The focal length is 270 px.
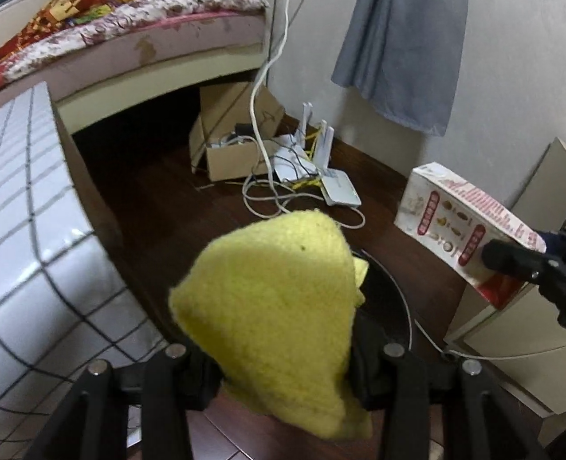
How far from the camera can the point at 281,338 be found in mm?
68

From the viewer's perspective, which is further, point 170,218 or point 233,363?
point 170,218

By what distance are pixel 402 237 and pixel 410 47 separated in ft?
1.644

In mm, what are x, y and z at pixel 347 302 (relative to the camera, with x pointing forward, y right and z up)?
(85, 21, -24)

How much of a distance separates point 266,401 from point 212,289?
39mm

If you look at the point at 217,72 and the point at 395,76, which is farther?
the point at 217,72

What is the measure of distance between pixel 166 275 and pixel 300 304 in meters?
0.574

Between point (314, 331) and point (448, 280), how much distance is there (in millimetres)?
714

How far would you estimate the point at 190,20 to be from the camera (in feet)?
1.783

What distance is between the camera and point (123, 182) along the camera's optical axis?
30.15 inches

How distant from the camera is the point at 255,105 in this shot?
2.998 feet

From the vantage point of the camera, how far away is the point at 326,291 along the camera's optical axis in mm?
81

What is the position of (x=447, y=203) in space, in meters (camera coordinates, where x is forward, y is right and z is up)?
(0.148, 0.103, 0.017)

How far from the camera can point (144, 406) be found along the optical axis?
49 mm

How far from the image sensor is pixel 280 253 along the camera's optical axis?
79mm

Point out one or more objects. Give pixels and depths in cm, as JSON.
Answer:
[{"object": "carton", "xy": [461, 228], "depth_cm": 14.4}, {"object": "crumpled yellow cloth", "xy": [274, 316], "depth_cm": 6.9}]

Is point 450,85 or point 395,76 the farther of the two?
point 395,76

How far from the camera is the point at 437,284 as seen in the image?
0.618 m
